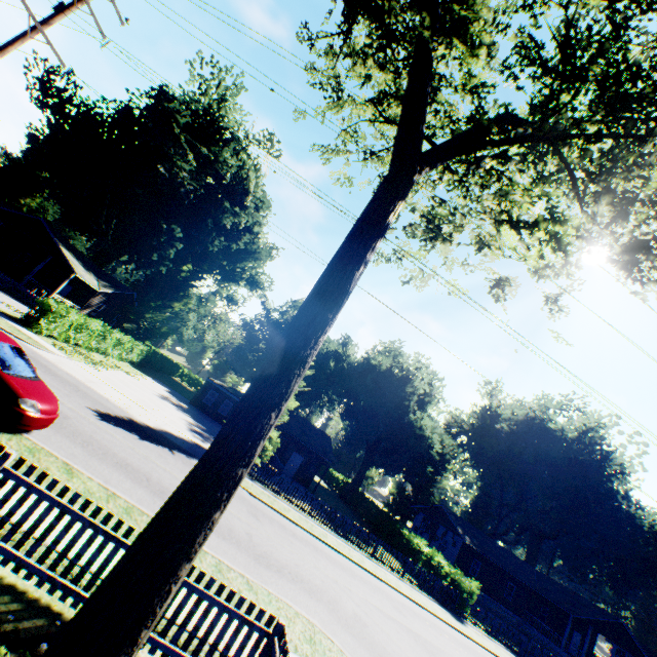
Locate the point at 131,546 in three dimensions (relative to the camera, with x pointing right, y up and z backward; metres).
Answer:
(-2.00, -2.22, -3.34)

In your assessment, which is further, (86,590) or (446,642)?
(446,642)

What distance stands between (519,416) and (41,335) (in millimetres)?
74414

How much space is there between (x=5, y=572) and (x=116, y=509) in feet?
10.5

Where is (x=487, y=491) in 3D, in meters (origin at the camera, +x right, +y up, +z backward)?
(33.46, -34.33, -69.31)

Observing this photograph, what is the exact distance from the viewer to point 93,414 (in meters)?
13.4

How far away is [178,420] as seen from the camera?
23.5 meters

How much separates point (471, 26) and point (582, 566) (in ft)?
248

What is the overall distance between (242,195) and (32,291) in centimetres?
2633

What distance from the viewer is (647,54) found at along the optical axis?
26.0ft

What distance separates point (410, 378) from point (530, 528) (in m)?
45.8

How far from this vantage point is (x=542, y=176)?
743 centimetres

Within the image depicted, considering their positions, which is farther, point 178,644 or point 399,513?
point 399,513

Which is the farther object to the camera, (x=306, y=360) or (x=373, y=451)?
(x=373, y=451)

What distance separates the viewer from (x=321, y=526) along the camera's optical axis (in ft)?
67.8

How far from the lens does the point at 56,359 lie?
1748 centimetres

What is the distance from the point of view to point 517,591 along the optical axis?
37125 mm

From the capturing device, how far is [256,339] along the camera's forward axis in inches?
2322

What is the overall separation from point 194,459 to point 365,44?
1818 centimetres

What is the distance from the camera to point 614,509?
51219 mm

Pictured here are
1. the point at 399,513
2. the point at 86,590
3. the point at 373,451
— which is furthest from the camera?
the point at 399,513

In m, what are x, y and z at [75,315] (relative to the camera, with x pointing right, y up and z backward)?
(-17.24, 0.87, -22.38)

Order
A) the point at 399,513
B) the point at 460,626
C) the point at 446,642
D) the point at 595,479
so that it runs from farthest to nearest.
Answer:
the point at 399,513 → the point at 595,479 → the point at 460,626 → the point at 446,642
